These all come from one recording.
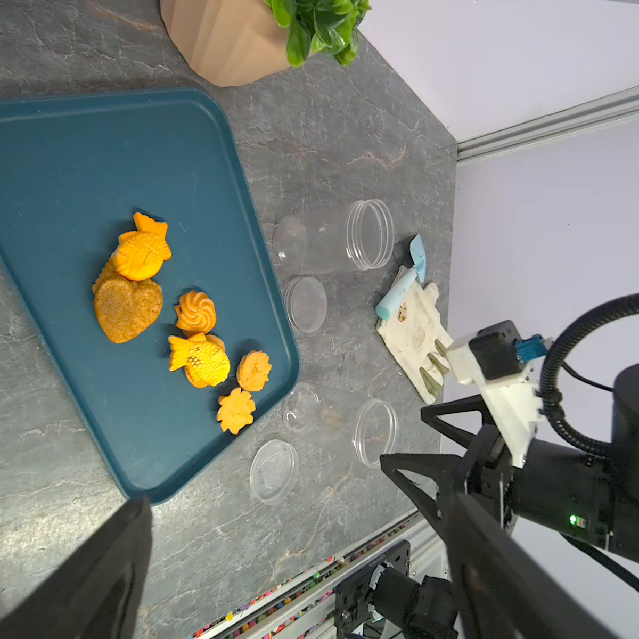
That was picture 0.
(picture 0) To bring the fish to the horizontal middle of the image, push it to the right.
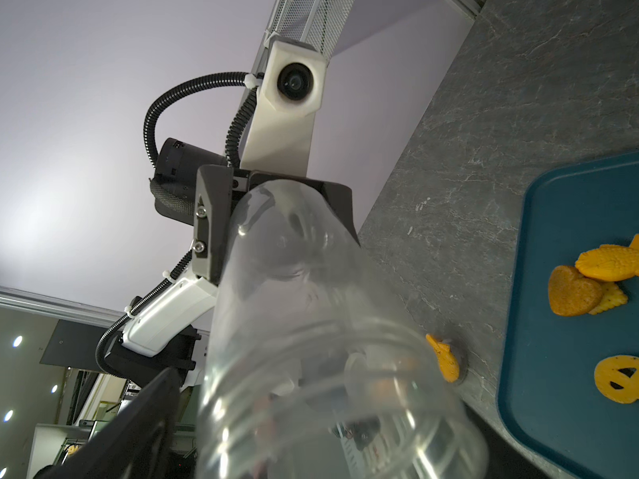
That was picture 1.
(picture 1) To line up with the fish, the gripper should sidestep right.
